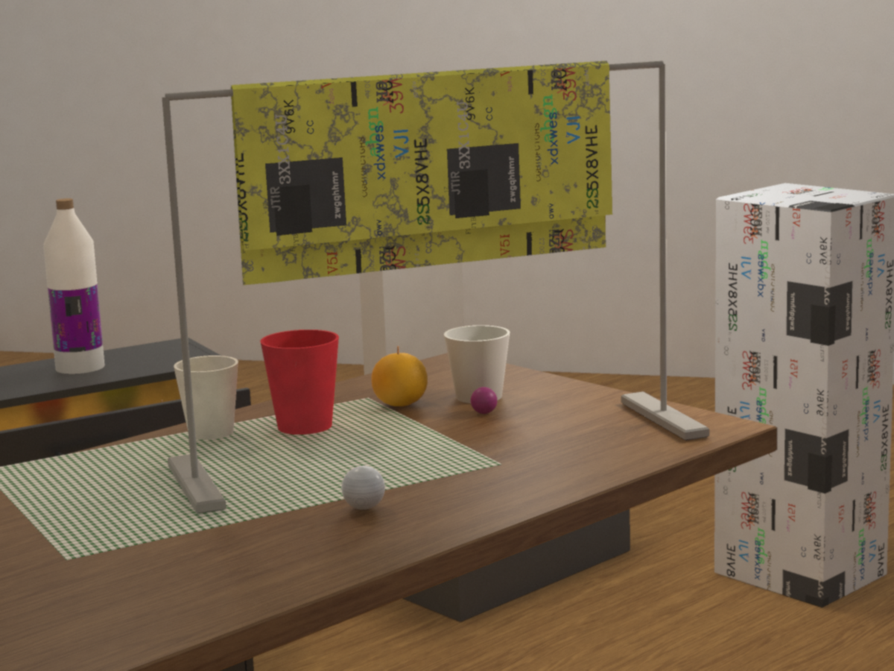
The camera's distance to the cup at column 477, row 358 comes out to 1.89 m.
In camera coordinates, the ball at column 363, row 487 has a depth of 1.54 m.
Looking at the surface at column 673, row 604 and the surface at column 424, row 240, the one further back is the surface at column 673, row 604.
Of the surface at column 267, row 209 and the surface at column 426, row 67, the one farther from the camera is the surface at column 426, row 67.
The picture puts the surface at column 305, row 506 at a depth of 1.58 m.
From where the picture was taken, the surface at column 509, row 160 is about 1.67 m away.
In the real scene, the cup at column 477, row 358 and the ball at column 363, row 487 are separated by 0.38 m, point to point.
